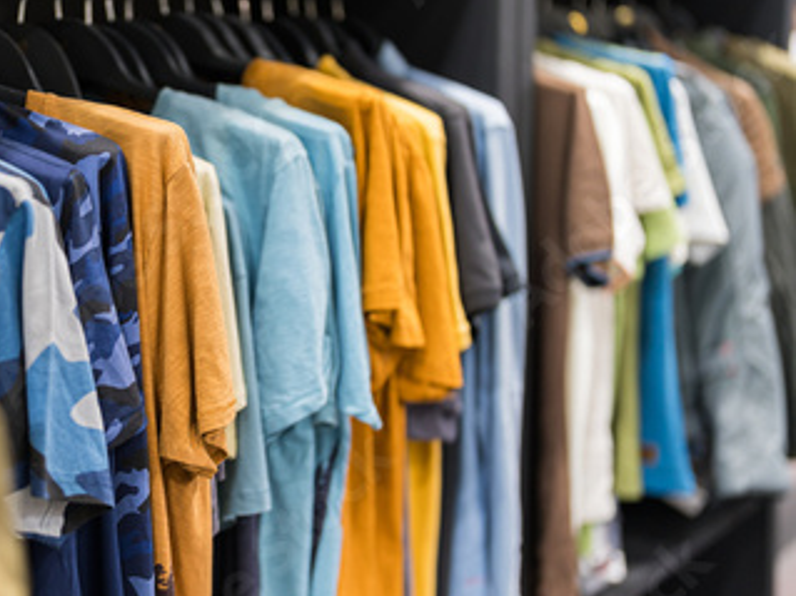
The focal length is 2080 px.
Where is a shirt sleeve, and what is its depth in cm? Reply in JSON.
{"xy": [53, 385], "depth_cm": 135.5}
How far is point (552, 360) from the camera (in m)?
2.02
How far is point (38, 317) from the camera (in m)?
1.36
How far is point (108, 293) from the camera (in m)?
1.42
